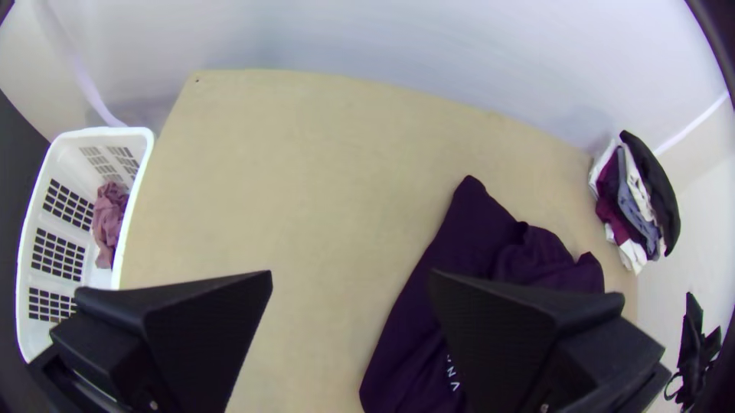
<question>What's the range from the camera to the spot at column 396, row 160?</question>
<answer>~14.9 inches</answer>
<question>Figure out whether the spot at column 450, row 327 or the spot at column 252, row 252 is nearer the camera.</question>
<answer>The spot at column 450, row 327</answer>
<question>Is the spot at column 326, row 56 at a shallower depth than the spot at column 226, row 295?</question>
<answer>Nope</answer>
<question>I need to know: is the spot at column 521, row 85 nearer the camera than the spot at column 280, row 14 is?</question>
<answer>Nope</answer>
